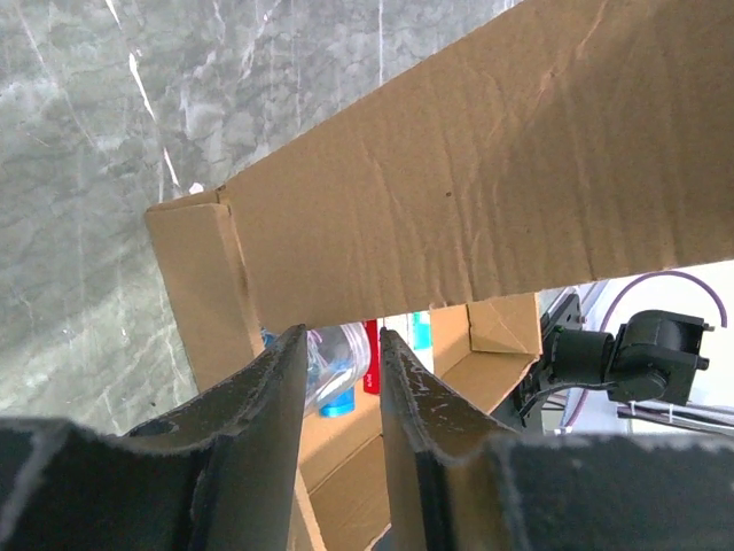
How far away does pixel x=582, y=59 sit from the point where this was shot? -> Roughly 9.3cm.
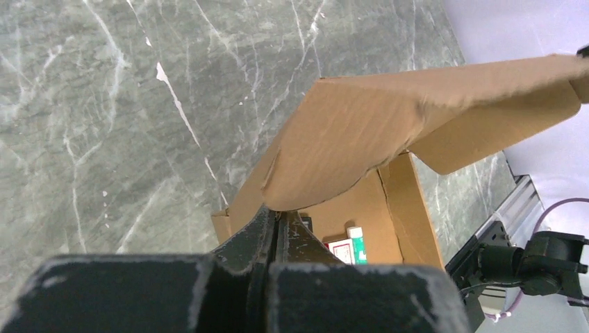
How far away does pixel x=397, y=44 sit from the point where this was shot? -> Roughly 53.0cm.
